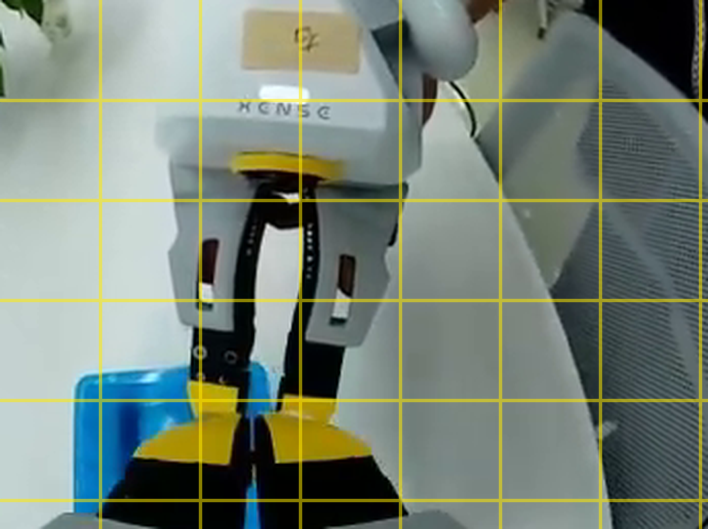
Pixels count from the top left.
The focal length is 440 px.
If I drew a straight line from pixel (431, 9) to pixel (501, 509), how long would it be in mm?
285 millimeters
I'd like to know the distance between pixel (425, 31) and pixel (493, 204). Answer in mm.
304 millimeters
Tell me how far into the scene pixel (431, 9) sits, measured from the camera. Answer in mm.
82 millimeters
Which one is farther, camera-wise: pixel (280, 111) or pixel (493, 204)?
pixel (493, 204)
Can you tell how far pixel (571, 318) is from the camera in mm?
381 millimeters
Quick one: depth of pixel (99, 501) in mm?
203 millimeters
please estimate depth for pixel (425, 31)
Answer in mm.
87 millimeters
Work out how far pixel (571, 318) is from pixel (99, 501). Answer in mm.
410 millimeters
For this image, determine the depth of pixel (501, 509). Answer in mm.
246 millimeters
